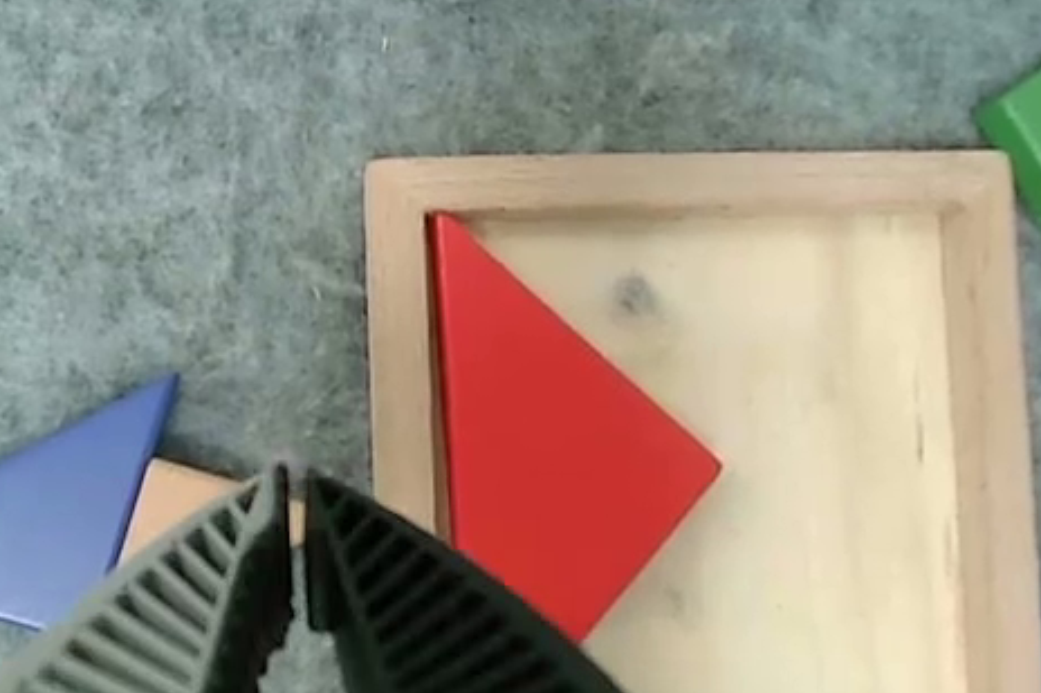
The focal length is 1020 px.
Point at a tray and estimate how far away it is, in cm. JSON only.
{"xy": [398, 391], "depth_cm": 16.0}
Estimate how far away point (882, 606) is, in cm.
16.9
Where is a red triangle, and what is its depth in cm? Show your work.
Location: (544, 438)
Endpoints: (448, 493), (586, 342)
Apparent size = sqrt((586 - 448)^2 + (493 - 342)^2) = 205 px
Actual size ≈ 3.2 cm
Depth = focal length * actual size / apparent size = 1020 * 3.2 / 205 = 15.9 cm
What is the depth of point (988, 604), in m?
0.17
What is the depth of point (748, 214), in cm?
16.7
